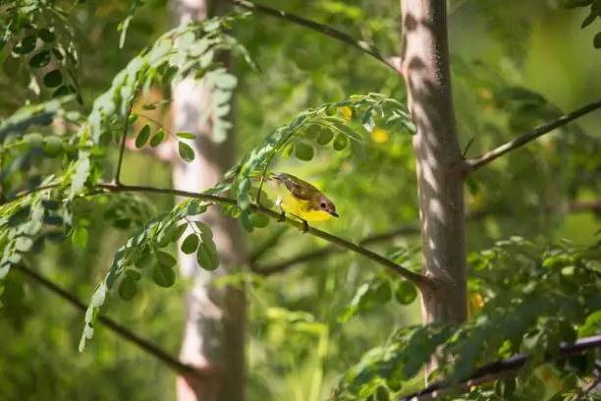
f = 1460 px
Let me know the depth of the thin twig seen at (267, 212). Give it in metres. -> 1.547 metres
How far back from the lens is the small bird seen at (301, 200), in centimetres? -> 163.9 centimetres
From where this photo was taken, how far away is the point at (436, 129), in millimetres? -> 1676 millimetres
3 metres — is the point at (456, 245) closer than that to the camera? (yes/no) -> yes
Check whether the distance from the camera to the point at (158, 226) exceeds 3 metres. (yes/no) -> no
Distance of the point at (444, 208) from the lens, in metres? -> 1.681 metres
